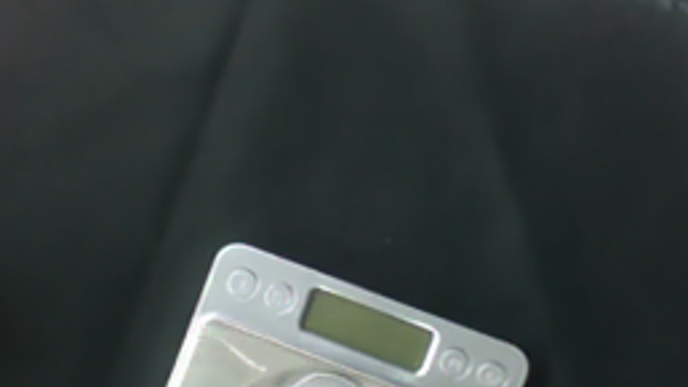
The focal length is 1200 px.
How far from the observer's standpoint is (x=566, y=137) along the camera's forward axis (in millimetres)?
396

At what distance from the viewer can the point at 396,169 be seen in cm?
39.5

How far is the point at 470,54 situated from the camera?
1.296 ft

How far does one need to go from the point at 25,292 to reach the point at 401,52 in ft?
0.478

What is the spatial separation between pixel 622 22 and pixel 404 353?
5.05 inches

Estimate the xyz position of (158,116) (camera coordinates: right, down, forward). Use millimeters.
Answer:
(-61, -25, 393)

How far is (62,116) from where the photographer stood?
0.392 meters

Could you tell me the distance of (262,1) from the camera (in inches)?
15.51

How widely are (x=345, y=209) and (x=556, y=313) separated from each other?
0.254 feet

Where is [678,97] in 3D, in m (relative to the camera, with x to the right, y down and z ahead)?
(0.108, -0.031, 0.396)

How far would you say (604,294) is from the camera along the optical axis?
0.396m

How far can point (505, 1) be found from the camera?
0.395 m

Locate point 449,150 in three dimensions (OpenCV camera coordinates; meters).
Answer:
(0.034, -0.014, 0.395)

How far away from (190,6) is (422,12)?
2.97 inches

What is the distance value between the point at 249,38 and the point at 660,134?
0.137 meters

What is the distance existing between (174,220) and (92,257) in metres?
0.030

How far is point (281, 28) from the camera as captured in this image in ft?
1.293

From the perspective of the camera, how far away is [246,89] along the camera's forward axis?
394 millimetres
